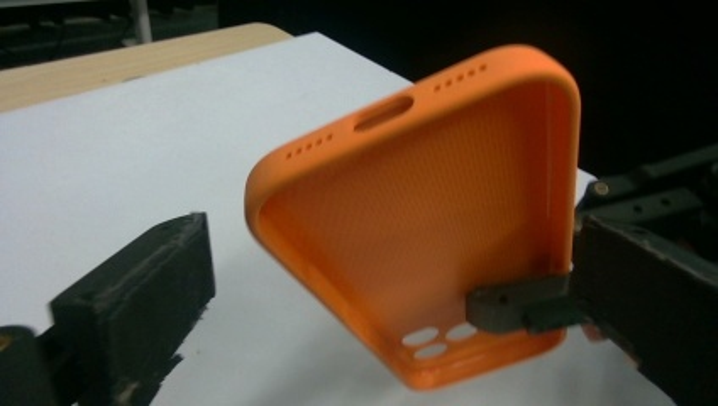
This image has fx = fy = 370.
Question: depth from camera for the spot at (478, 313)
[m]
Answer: About 0.128 m

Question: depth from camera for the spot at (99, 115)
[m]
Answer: About 0.291 m

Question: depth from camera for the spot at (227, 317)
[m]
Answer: About 0.203 m

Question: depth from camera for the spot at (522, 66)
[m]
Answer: About 0.068 m

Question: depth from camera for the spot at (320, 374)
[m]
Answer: About 0.194 m

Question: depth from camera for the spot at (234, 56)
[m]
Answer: About 0.409 m

